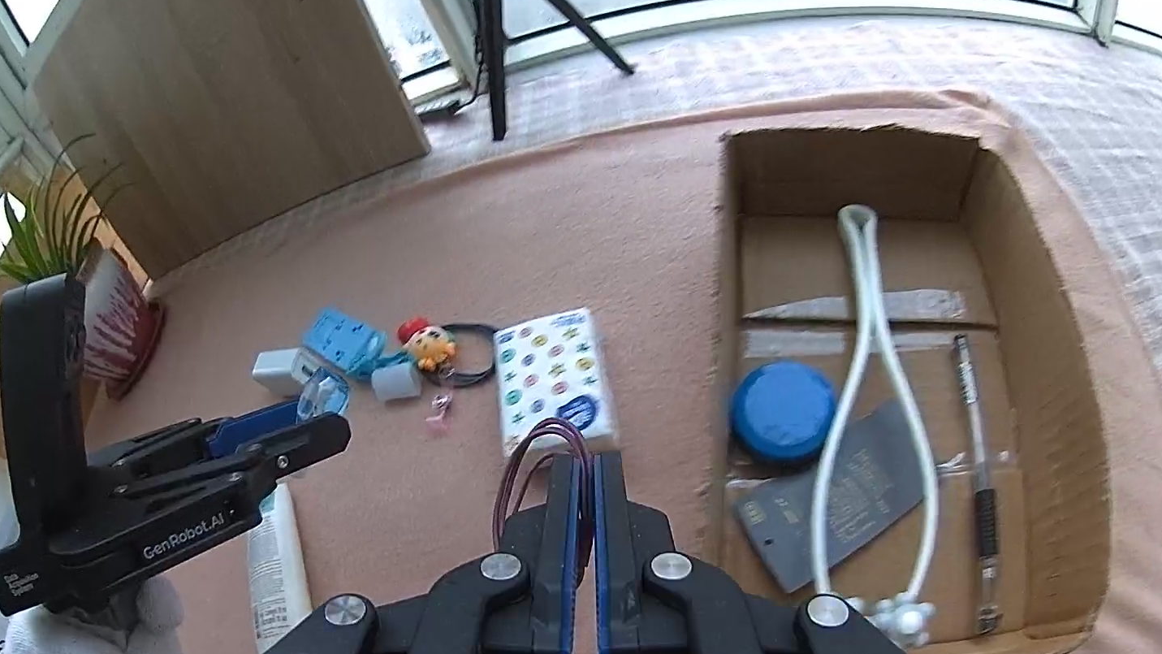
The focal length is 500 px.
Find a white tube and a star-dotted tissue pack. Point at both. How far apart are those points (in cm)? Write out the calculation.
White tube: at (279, 559), depth: about 22.9 cm
Star-dotted tissue pack: at (555, 376), depth: about 23.9 cm
Difference across the image: about 19.6 cm
Depth difference = 23.9 - 22.9 = 1.0 cm
Straight-line distance = sqrt(difference across the image^2 + depth difference^2) = sqrt(19.6^2 + 1.0^2) = 19.6 cm
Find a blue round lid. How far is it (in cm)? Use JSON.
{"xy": [783, 413], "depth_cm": 20.6}
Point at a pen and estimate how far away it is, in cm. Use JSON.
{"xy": [982, 478], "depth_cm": 17.2}
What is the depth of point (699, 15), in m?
0.436
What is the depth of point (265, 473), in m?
0.141
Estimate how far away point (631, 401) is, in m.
0.252
